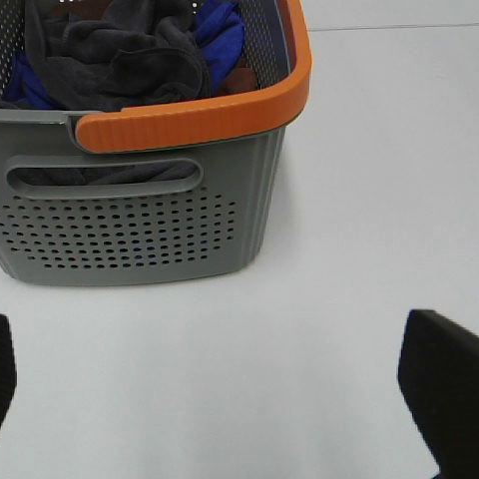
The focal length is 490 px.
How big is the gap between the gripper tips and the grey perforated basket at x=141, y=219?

roughly 231 millimetres

